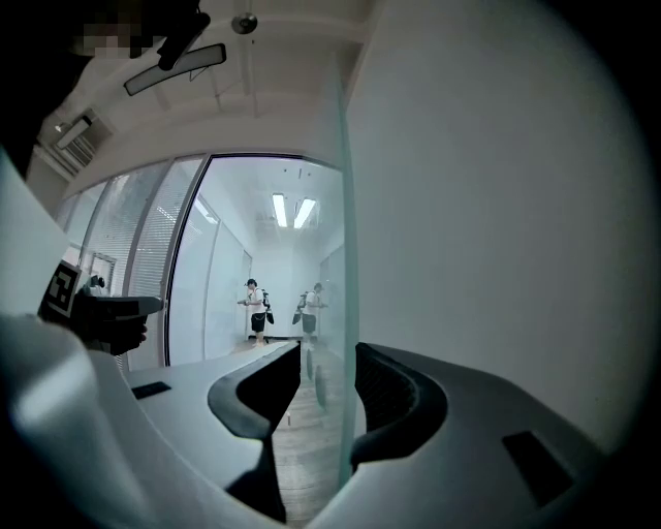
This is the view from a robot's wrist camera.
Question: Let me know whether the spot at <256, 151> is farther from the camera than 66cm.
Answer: Yes

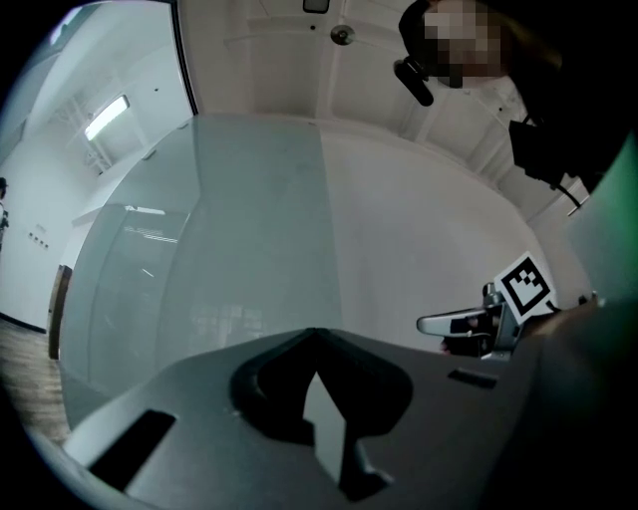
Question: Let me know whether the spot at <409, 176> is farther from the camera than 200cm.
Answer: No

